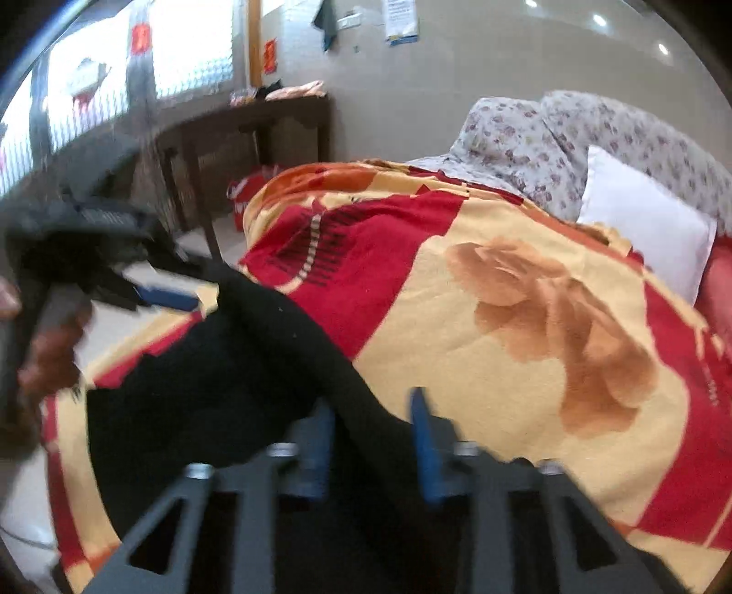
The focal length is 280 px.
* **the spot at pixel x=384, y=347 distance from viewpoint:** 0.210 m.
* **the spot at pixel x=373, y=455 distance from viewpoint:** 0.099 m.
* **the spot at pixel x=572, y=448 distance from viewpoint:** 0.128 m.
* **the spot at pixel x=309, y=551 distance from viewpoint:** 0.087 m.
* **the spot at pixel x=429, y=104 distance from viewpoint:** 0.910 m.
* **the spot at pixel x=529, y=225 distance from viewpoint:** 0.268 m.
